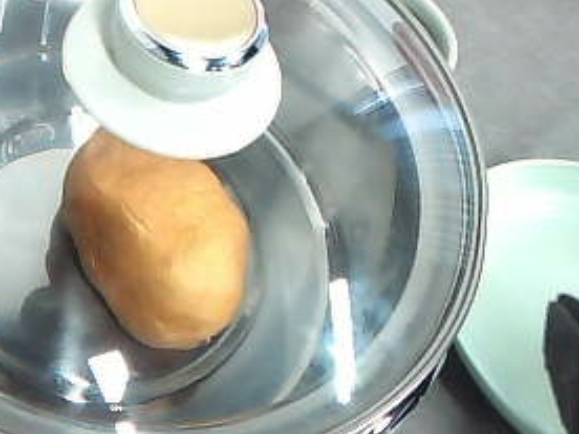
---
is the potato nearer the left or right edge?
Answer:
Left
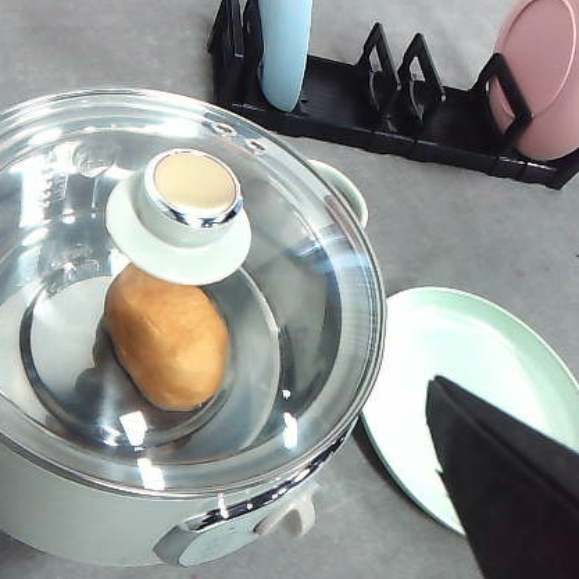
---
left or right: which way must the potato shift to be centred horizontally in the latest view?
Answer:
Right
